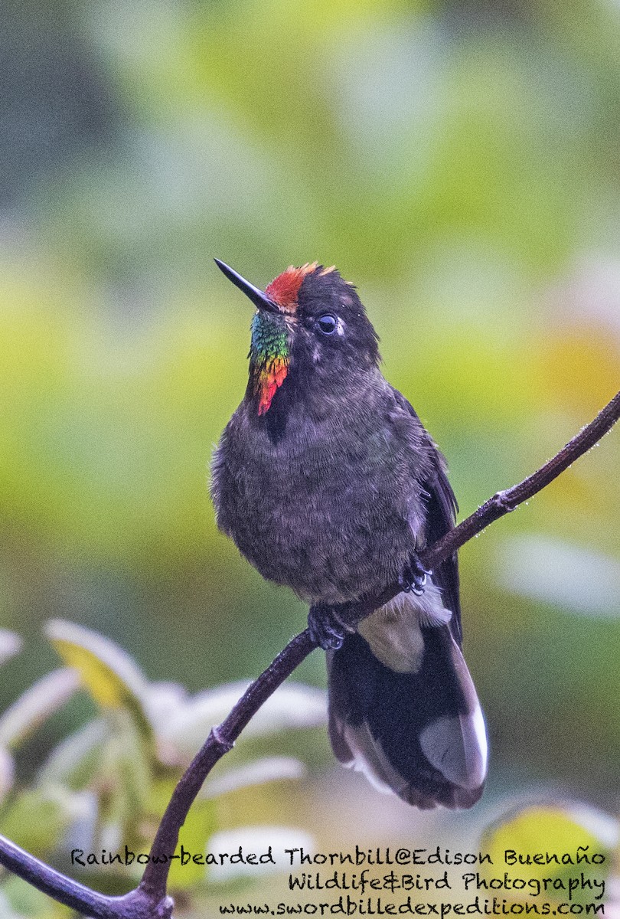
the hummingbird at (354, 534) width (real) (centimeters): 4
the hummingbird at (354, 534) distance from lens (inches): 11
